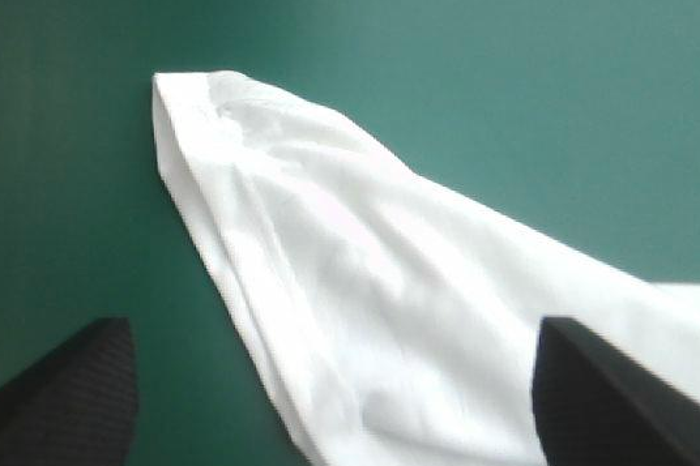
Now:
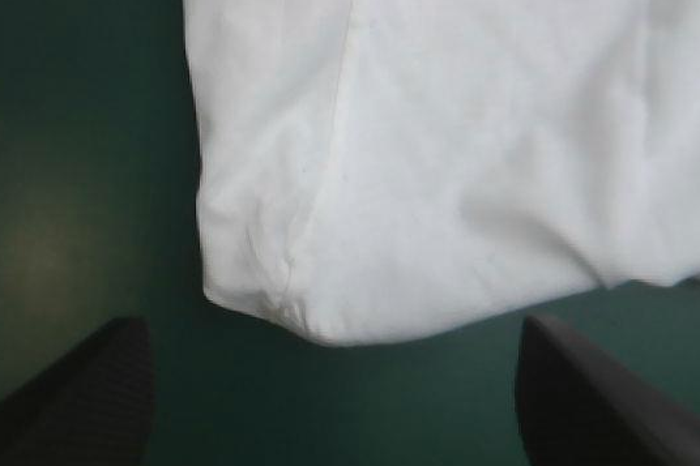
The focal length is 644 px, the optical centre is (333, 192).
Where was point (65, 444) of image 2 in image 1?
on the gripper
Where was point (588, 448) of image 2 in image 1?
on the gripper
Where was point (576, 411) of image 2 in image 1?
on the gripper
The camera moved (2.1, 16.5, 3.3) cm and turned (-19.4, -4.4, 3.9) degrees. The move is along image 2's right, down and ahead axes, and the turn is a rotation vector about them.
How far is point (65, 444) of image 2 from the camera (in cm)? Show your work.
In image 1: it moves with the camera, so can't triangulate
Depth ≈ 8.6 cm
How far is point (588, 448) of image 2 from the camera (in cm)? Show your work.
In image 1: it moves with the camera, so can't triangulate
Depth ≈ 9.2 cm
